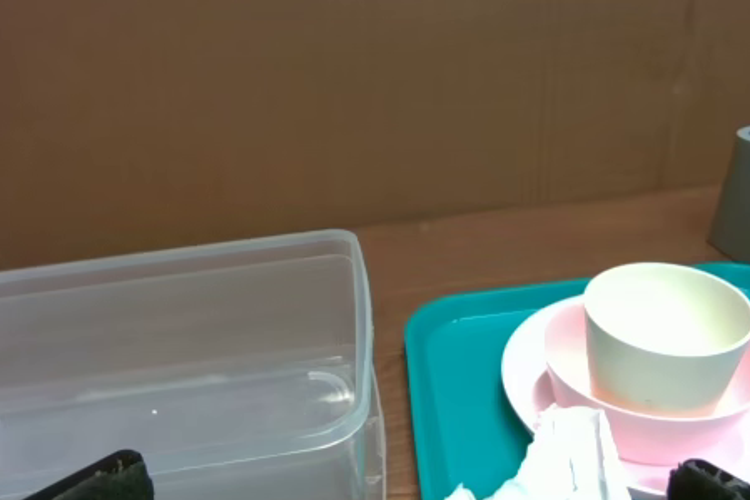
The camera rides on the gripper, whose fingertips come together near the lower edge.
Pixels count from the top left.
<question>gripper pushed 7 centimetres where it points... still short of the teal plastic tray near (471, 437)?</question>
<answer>Yes</answer>
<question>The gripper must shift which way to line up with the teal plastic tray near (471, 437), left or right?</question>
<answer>Right</answer>
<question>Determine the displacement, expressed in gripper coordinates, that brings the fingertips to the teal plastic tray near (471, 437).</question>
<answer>Right: 3.6 centimetres, down: 15.0 centimetres and forward: 18.1 centimetres</answer>
